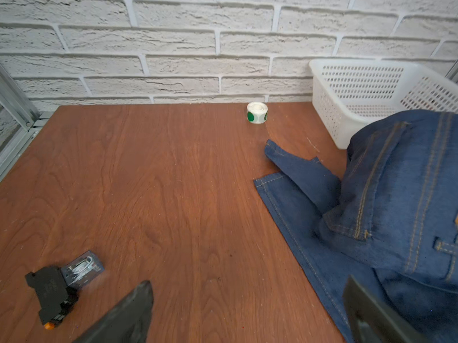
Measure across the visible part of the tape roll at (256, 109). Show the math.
Actual size ≈ 5.6 cm
Edges: (257, 101), (257, 123)
Size in pixels = 123 - 101 = 22 px
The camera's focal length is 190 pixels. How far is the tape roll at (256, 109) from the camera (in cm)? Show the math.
Distance from the camera = focal length * actual size / size in pixels = 190 * 5.6 / 22 = 48.4 cm
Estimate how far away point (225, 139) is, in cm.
45.9
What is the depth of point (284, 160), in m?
0.41
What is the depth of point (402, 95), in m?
0.62
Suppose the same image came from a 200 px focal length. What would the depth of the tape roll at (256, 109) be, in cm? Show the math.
Distance from the camera = focal length * actual size / size in pixels = 200 * 5.6 / 22 = 50.9 cm
